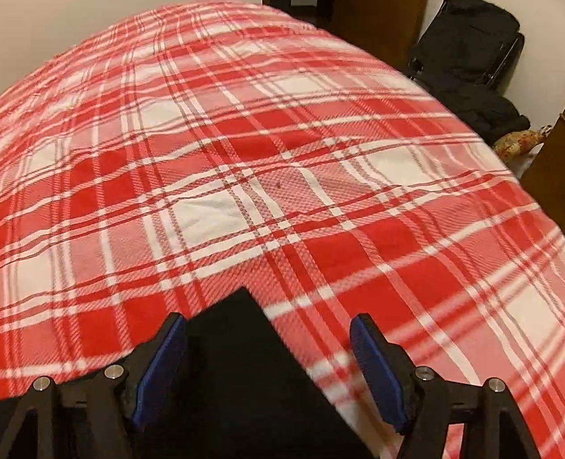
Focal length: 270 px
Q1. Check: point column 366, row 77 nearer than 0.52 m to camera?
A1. yes

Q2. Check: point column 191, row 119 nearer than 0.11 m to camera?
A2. no

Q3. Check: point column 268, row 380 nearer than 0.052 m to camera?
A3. no

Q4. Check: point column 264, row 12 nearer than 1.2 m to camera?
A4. yes

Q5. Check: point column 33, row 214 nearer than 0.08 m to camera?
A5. no

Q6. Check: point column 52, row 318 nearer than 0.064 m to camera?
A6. no

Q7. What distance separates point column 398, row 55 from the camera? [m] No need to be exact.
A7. 1.69

